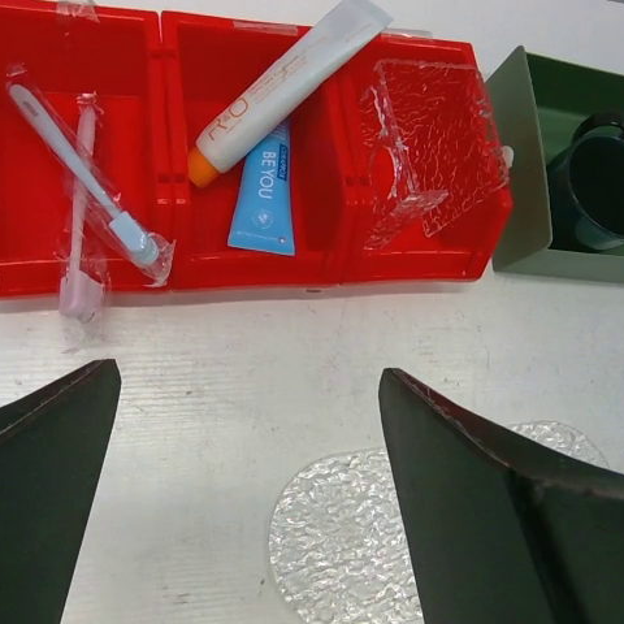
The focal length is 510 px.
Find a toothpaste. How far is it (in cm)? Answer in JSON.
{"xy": [354, 22], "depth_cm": 33.7}
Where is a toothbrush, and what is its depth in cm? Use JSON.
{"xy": [143, 252], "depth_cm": 29.7}
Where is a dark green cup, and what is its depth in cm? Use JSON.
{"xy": [606, 200], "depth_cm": 42.5}
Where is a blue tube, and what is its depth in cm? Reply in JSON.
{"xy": [261, 221], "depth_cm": 35.0}
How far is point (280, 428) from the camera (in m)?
0.363
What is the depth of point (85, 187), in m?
0.332
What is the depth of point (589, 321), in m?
0.453
